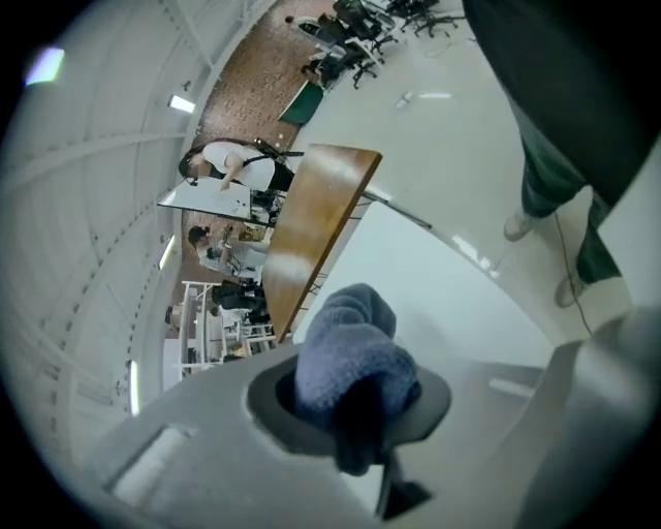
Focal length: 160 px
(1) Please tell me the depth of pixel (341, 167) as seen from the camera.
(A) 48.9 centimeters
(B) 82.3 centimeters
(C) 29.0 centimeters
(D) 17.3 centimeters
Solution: (A)
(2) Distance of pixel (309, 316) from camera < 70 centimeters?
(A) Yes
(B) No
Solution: (A)
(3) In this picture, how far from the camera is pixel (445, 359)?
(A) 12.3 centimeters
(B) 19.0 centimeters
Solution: (B)
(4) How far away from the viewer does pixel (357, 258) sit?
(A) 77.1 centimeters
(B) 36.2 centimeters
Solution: (B)
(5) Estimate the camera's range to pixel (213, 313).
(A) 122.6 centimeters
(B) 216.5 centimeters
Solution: (B)
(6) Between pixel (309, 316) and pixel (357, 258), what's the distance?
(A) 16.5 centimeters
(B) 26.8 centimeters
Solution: (B)
